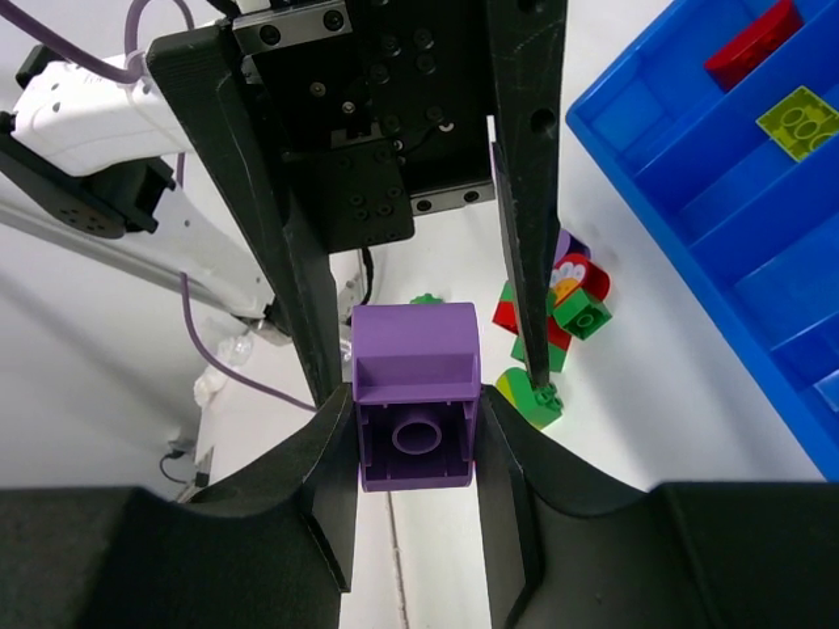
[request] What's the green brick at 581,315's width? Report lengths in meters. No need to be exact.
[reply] Maybe 0.04 m.
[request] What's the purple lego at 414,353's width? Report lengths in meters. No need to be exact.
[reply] Maybe 0.03 m.
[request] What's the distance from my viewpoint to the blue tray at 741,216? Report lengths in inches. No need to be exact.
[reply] 12 in, roughly.
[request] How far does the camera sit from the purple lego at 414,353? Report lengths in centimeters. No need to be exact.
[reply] Depth: 13 cm.
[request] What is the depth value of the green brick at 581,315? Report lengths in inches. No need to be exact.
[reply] Looks like 16 in.
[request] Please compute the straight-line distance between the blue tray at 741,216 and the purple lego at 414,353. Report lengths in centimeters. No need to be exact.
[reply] The distance is about 26 cm.
